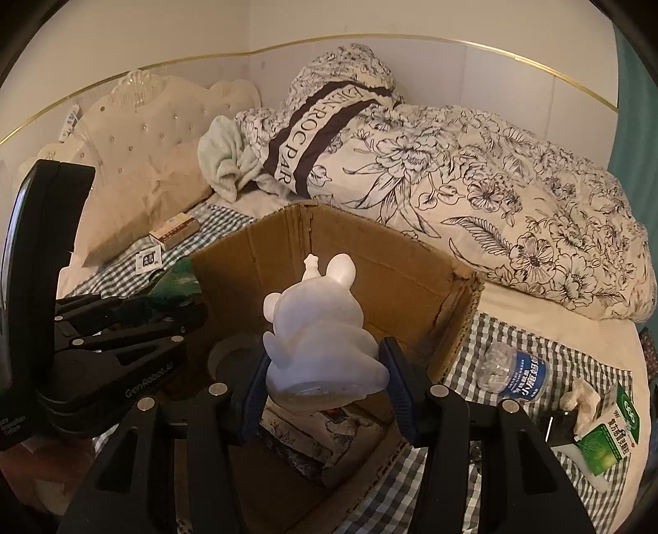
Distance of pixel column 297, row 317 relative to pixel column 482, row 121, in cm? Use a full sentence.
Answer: distance from pixel column 482, row 121 to pixel column 297, row 317 is roughly 67.3 centimetres
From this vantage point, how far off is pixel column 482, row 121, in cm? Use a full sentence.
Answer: The depth of pixel column 482, row 121 is 46.5 centimetres.
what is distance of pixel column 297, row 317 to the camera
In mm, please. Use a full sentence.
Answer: The distance from the camera to pixel column 297, row 317 is 109 millimetres.
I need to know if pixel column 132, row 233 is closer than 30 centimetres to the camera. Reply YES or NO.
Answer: NO
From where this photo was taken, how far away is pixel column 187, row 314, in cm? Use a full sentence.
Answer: Relative to the camera, pixel column 187, row 314 sits at a depth of 15.4 centimetres.
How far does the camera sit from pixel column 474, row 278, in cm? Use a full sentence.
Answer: The distance from the camera to pixel column 474, row 278 is 19.6 centimetres.
